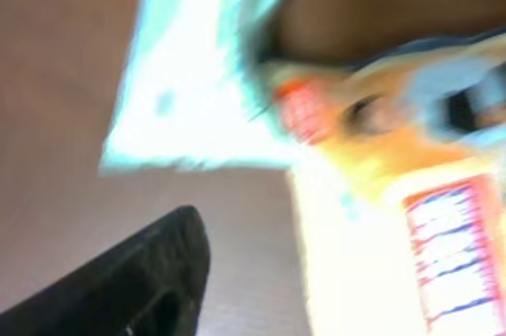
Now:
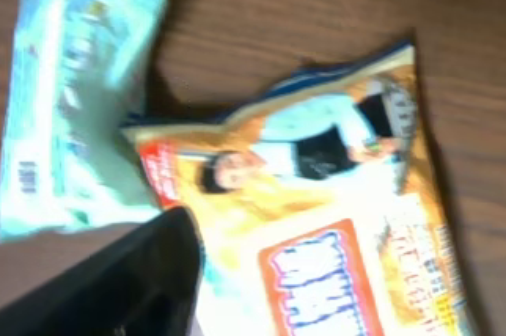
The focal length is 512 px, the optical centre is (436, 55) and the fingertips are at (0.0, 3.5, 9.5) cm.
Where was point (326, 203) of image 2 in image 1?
[465, 157]
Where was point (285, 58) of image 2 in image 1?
[401, 19]
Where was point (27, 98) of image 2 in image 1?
[174, 19]
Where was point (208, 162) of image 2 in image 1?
[358, 103]
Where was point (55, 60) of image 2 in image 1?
out of view
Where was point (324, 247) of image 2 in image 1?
[464, 198]
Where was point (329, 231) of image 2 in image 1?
[468, 184]
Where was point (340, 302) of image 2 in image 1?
[474, 254]
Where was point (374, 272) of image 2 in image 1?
[505, 228]
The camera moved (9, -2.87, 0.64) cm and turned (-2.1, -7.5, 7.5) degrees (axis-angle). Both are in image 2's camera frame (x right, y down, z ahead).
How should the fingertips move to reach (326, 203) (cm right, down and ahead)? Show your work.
In image 1: (465, 157)
Lens distortion: small
Without the rotation = (465, 157) rotated by (2.1, 7.5, -7.5) degrees = (545, 130)
Shift in x = 545 - 326 = 219 px
Pixels from centre = 545 - 436 = 109 px
Depth = (focal length * move right - pixels from centre * move ahead) / shift = (512 * 9 - 109 * 0.64) / 219 = (4608 - 69.76) / 219 = 4538.24 / 219 = 20.7 cm
Right of the camera = (x - centre x) * depth / focal length = (326 - 436) * 20.7 / 512 = -4.4 cm
Down from the camera = (y - centre y) * depth / focal length = (203 - 55) * 20.7 / 512 = 6.0 cm
Offset = (right, down, depth) - fingertips = (-4.4, 6.0, 20.7) - (0.0, 3.5, 9.5) = (-4.4, 2.5, 11.2) cm
Between the fingers? no
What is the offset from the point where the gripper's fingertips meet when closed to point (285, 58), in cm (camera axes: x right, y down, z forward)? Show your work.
In image 1: (401, 19)
Lens distortion: small
Without the rotation = (401, 19) rotated by (2.1, 7.5, -7.5) degrees = (462, 1)
Shift in x = 462 - 285 = 177 px
Pixels from centre = 462 - 436 = 26 px
Depth = (focal length * move right - pixels from centre * move ahead) / shift = (512 * 9 - 26 * 0.64) / 177 = (4608 - 16.64) / 177 = 4591.36 / 177 = 25.9 cm
Right of the camera = (x - centre x) * depth / focal length = (285 - 436) * 25.9 / 512 = -7.6 cm
Down from the camera = (y - centre y) * depth / focal length = (58 - 55) * 25.9 / 512 = 0.2 cm
Offset = (right, down, depth) - fingertips = (-7.6, 0.2, 25.9) - (0.0, 3.5, 9.5) = (-7.6, -3.3, 16.4) cm
Between the fingers? no
